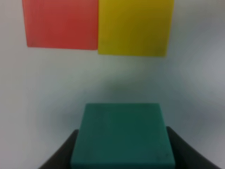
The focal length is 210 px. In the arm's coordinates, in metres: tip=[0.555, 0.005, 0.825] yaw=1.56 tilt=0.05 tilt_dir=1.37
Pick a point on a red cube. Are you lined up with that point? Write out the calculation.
Red cube: at (62, 23)
Going straight down, the gripper lands at: (110, 89)
Error right in the picture: about -0.031 m
Error up in the picture: about 0.059 m
Picture right, in the arm's axes = (cos(yaw), sin(yaw)) = (cos(1.56), sin(1.56)) = (0.011, 1.000)
Picture up, in the arm's axes = (-sin(yaw), cos(yaw)) = (-1.000, 0.011)
Move = error right * picture right + error up * picture up = -0.031 * (0.011, 1.000) + 0.059 * (-1.000, 0.011) = (-0.059, -0.030) m
Goal = tip + move = (0.555, 0.005) + (-0.059, -0.030) = (0.496, -0.025) m
Length of the move = sqrt((-0.059)^2 + (-0.030)^2) = 0.066 m
Lined up (within 0.02 m)? 0.066 >= 0.02, so no
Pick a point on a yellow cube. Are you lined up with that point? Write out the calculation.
Yellow cube: at (135, 26)
Going straight down, the gripper lands at: (110, 89)
Error right in the picture: about 0.011 m
Error up in the picture: about 0.057 m
Picture right, in the arm's axes = (cos(yaw), sin(yaw)) = (cos(1.56), sin(1.56)) = (0.011, 1.000)
Picture up, in the arm's axes = (-sin(yaw), cos(yaw)) = (-1.000, 0.011)
Move = error right * picture right + error up * picture up = 0.011 * (0.011, 1.000) + 0.057 * (-1.000, 0.011) = (-0.057, 0.012) m
Goal = tip + move = (0.555, 0.005) + (-0.057, 0.012) = (0.498, 0.017) m
Length of the move = sqrt((-0.057)^2 + 0.012^2) = 0.058 m
Lined up (within 0.02 m)? 0.058 >= 0.02, so no
